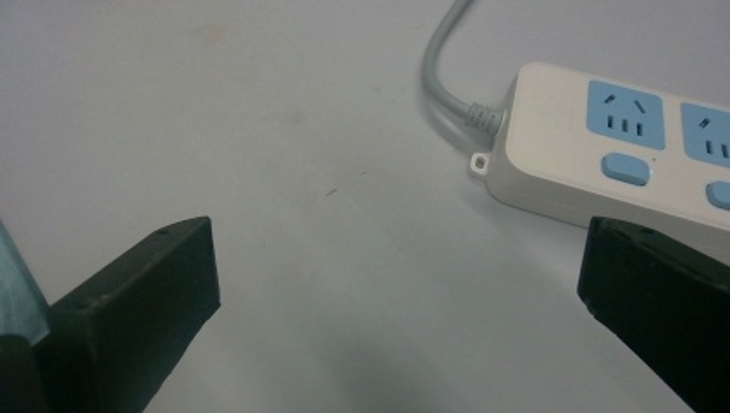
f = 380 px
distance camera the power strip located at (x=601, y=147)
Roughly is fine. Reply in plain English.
Looks like 162 mm.

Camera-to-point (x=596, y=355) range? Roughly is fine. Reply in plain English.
Roughly 150 mm.

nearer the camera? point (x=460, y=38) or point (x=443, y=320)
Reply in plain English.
That's point (x=443, y=320).

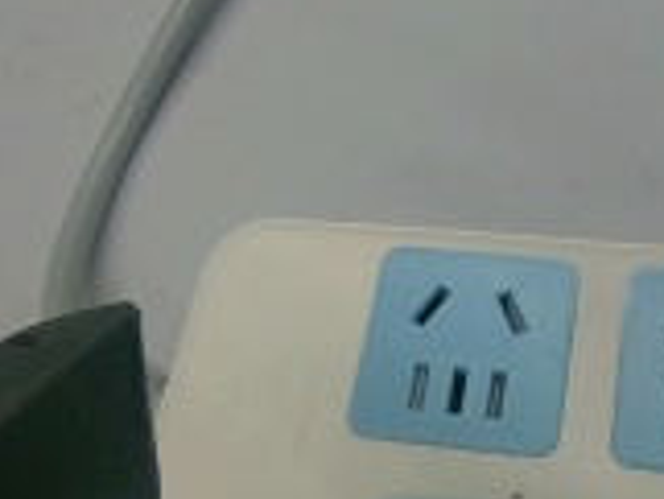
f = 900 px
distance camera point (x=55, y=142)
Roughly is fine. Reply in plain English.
Looks like 233 mm.

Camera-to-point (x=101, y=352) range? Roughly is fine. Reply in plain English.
Roughly 86 mm.

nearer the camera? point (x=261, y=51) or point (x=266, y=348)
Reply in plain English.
That's point (x=266, y=348).

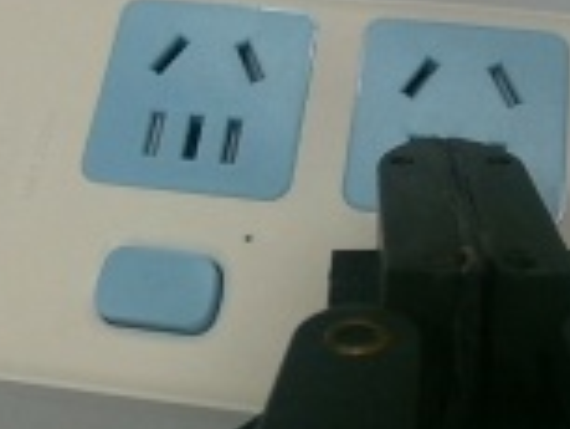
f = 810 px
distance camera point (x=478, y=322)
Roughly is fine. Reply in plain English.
Looks like 77 mm.

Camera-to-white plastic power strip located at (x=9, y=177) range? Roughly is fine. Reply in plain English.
Roughly 135 mm.

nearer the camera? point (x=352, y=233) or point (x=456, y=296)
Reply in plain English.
That's point (x=456, y=296).

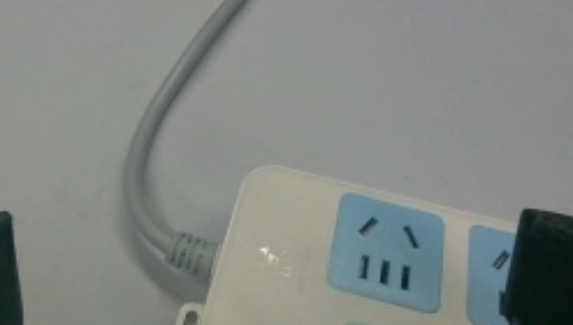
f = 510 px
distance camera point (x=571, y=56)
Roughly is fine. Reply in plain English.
Looks like 269 mm.

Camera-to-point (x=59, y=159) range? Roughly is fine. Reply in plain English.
Roughly 196 mm.

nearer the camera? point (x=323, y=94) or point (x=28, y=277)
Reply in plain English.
That's point (x=28, y=277).

